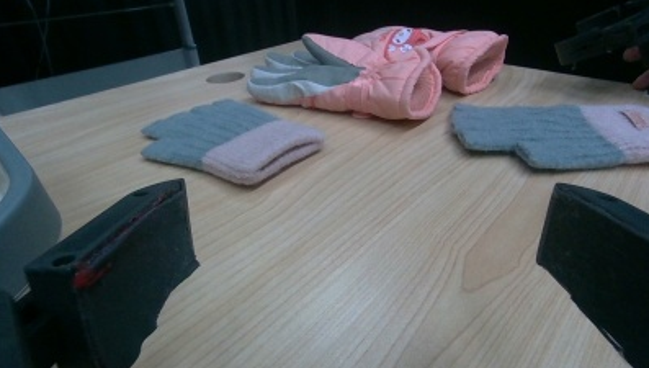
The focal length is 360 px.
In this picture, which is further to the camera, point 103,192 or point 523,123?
point 523,123

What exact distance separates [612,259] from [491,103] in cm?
30.7

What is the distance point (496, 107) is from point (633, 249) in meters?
0.271

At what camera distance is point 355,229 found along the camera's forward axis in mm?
198

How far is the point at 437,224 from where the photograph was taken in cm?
19.7

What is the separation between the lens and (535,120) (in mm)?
275

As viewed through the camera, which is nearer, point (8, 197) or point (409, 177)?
point (8, 197)

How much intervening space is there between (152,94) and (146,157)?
176 mm

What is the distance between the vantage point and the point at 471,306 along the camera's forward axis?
0.151 m

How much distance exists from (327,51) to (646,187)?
0.918 ft

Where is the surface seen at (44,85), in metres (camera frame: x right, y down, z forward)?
(-1.056, -0.371, 1.341)

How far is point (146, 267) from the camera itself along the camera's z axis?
0.070 metres

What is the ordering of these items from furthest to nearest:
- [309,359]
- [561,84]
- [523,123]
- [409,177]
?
[561,84] > [523,123] > [409,177] > [309,359]

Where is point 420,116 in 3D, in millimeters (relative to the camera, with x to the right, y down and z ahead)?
(82, -57, 299)

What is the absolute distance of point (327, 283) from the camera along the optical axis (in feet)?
0.546

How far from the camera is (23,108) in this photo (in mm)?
1323

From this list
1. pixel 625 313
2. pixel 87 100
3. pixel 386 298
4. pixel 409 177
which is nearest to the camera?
pixel 625 313

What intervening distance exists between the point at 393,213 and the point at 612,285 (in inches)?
5.51

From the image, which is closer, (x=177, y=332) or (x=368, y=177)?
(x=177, y=332)

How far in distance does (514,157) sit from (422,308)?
0.157 metres

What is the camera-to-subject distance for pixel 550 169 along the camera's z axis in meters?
0.239

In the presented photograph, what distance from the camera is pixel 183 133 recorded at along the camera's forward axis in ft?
0.979

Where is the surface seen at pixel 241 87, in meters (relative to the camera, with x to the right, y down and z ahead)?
(-0.099, -0.115, 0.422)
